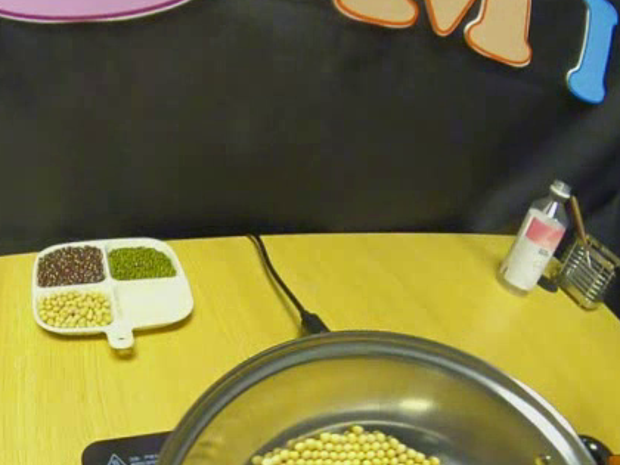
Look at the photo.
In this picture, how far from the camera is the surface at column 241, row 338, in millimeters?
401 mm.
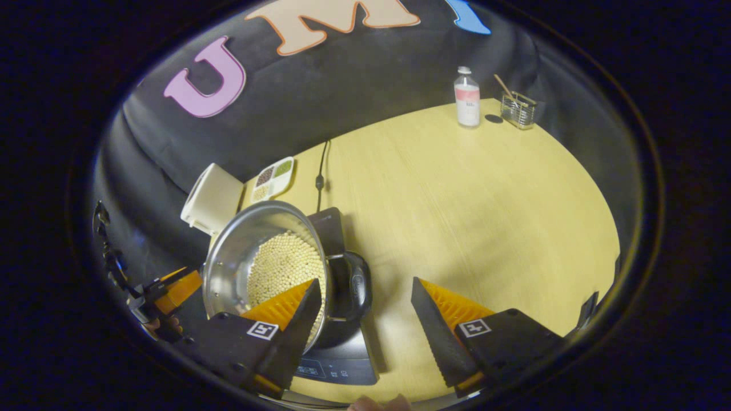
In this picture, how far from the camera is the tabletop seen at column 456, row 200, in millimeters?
295 mm.
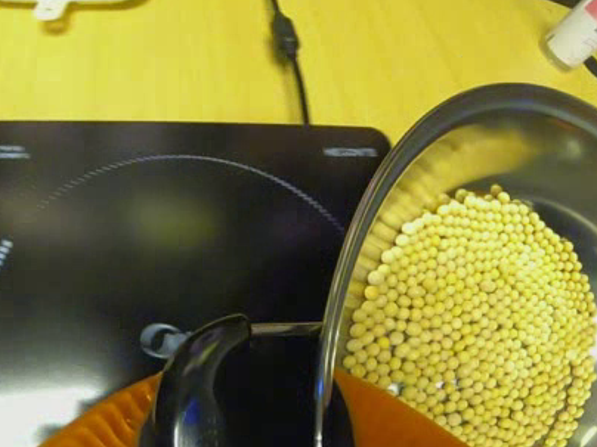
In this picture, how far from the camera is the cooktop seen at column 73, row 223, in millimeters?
198 mm.
